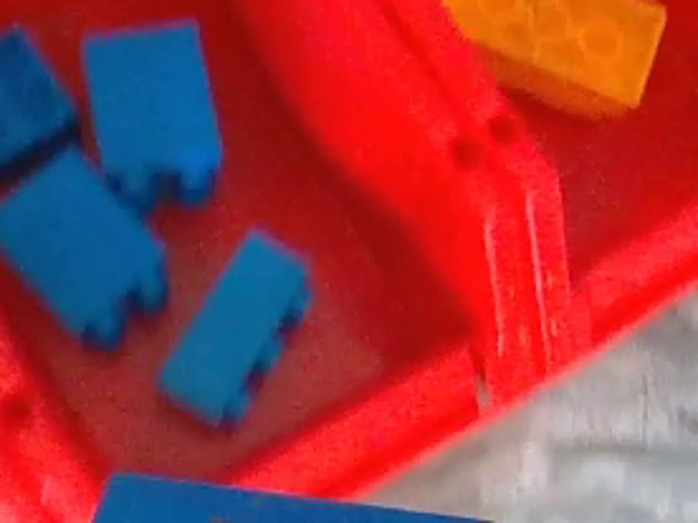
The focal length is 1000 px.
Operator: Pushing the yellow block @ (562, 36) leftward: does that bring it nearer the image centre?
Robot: yes
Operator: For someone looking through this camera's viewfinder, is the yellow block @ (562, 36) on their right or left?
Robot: right
